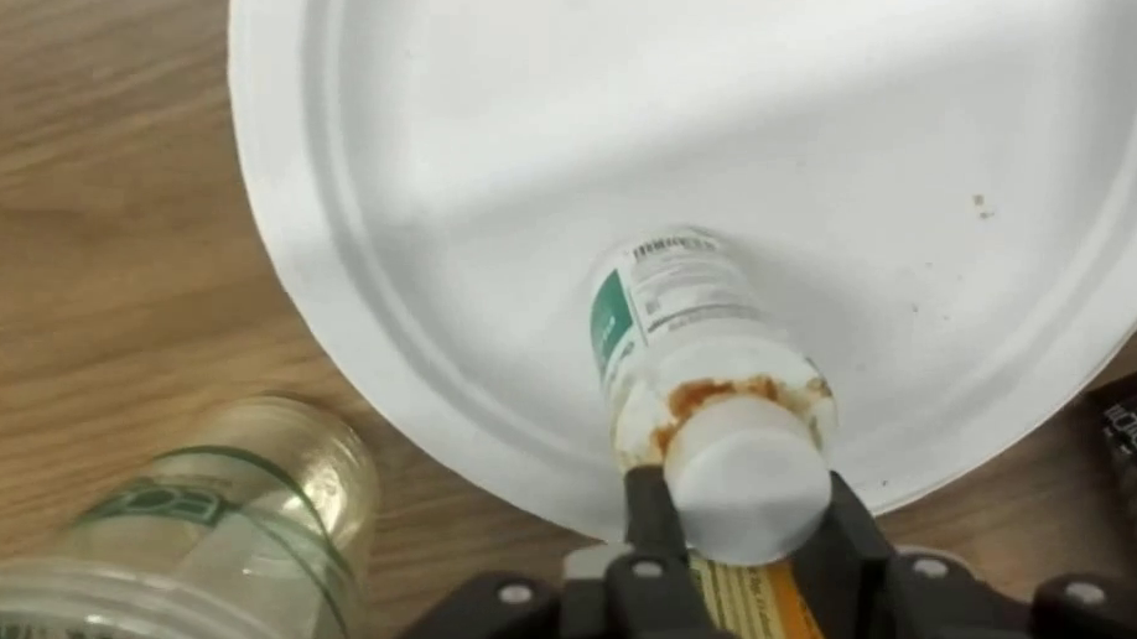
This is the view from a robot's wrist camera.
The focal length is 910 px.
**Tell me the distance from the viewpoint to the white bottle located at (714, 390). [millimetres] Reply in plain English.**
About 162 millimetres from the camera.

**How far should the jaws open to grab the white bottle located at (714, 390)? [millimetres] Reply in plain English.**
Something like 40 millimetres.

